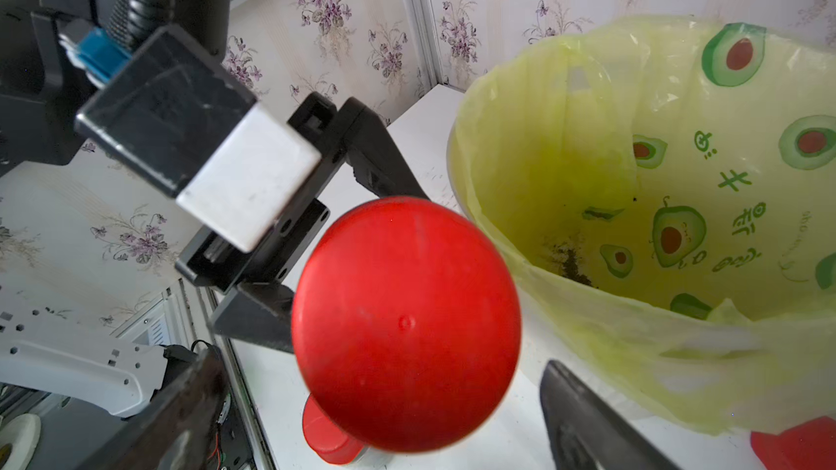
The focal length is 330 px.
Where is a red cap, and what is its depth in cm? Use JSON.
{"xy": [406, 305], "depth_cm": 9.1}
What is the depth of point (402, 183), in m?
0.172
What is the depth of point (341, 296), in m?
0.092
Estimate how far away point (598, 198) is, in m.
0.390
